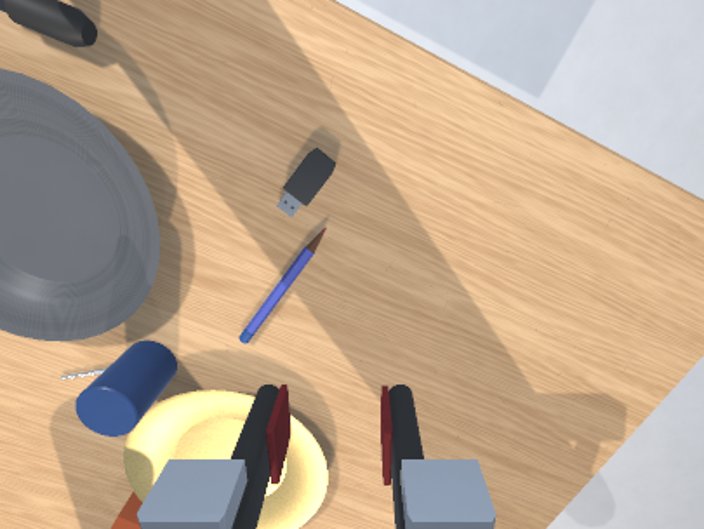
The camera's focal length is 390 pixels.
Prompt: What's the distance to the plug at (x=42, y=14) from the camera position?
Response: 20.9 cm

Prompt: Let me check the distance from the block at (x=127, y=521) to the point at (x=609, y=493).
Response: 140.2 cm

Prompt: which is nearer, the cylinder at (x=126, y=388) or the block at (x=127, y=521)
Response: the cylinder

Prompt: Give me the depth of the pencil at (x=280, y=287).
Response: 26.9 cm

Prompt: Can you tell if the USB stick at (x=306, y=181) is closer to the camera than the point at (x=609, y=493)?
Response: yes

